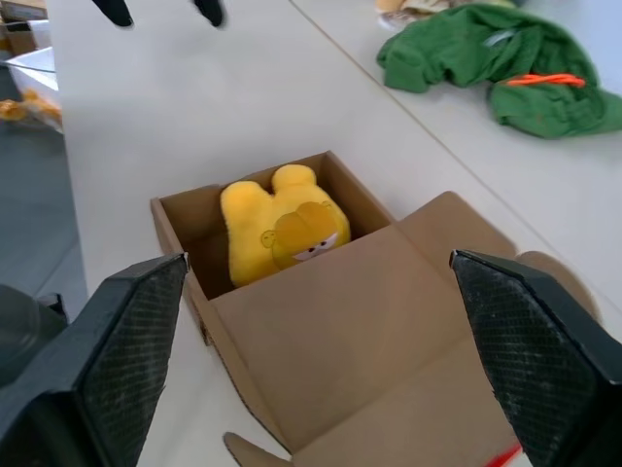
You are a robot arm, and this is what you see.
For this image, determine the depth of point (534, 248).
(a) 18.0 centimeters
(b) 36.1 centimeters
b
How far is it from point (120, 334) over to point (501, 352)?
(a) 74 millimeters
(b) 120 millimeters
a
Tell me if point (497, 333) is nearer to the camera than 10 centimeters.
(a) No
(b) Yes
b
